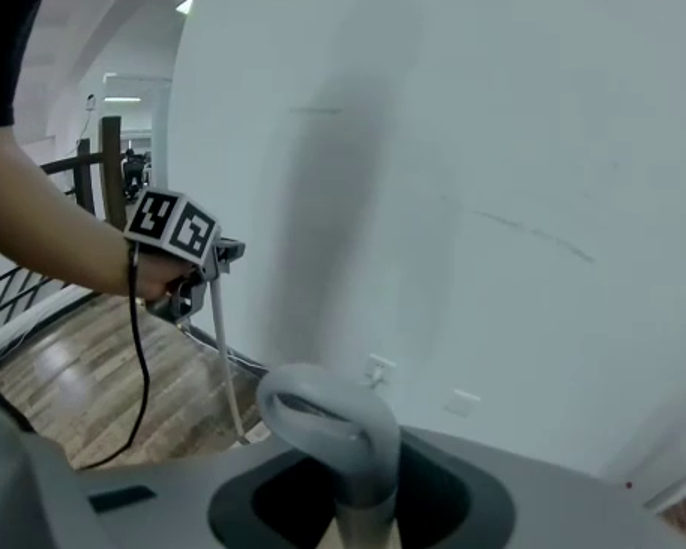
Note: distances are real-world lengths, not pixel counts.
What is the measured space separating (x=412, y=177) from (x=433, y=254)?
174 millimetres

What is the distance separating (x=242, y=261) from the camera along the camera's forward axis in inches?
30.19

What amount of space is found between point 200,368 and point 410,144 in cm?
121.0

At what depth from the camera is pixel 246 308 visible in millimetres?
842

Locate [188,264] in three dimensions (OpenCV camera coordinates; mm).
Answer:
(-190, -17, 258)

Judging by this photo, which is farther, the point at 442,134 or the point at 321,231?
the point at 321,231

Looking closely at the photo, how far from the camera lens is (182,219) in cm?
22.4

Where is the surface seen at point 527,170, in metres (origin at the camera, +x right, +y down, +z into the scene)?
(0.353, -0.222, 0.352)

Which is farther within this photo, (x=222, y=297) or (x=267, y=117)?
(x=222, y=297)

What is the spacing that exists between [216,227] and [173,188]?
2.683ft

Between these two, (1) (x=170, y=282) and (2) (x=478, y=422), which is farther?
(2) (x=478, y=422)

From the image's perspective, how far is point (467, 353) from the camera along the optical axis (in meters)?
0.52

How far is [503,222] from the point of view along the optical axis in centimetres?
40.4

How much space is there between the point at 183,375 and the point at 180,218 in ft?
3.40

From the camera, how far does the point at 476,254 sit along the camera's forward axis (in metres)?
0.45

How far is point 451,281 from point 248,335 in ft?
2.59

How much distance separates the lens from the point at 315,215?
592 mm

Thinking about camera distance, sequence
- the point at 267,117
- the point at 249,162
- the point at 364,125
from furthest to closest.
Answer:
the point at 249,162, the point at 267,117, the point at 364,125

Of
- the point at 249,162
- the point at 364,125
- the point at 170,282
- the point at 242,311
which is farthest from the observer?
the point at 242,311

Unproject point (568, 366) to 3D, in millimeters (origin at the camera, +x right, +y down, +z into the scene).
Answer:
(592, 224, 395)

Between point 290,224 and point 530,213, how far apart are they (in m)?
0.58

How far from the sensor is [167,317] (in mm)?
271

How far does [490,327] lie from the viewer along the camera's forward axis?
1.555ft
